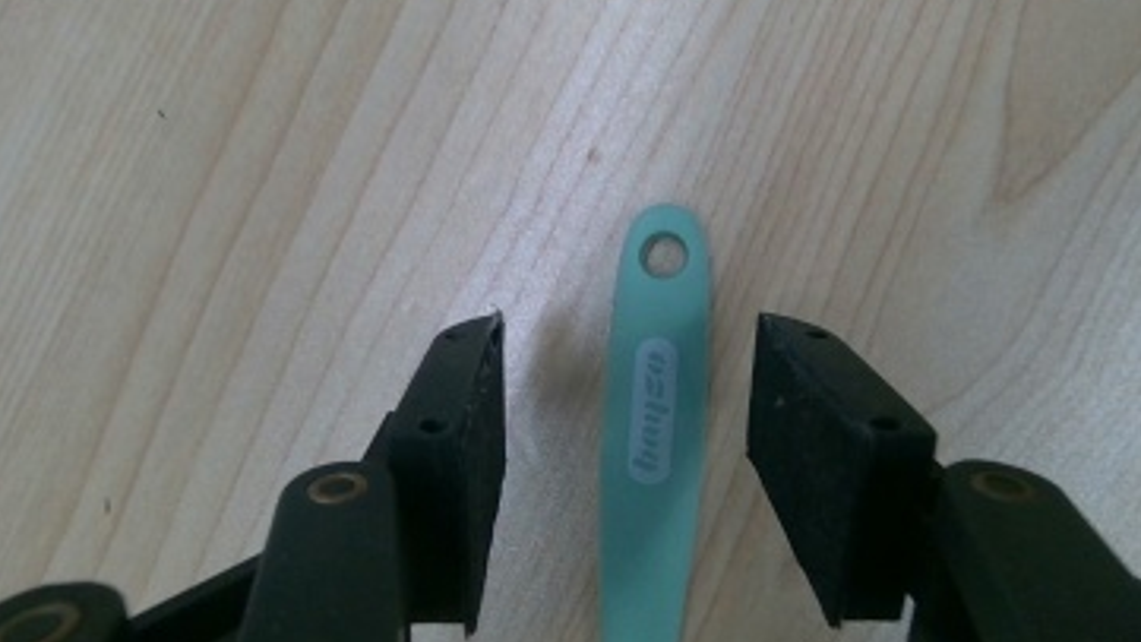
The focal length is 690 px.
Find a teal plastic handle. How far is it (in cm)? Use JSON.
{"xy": [655, 425], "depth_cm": 12.2}
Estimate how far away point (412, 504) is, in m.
0.07
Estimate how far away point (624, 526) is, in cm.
12.4
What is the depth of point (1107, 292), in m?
0.11
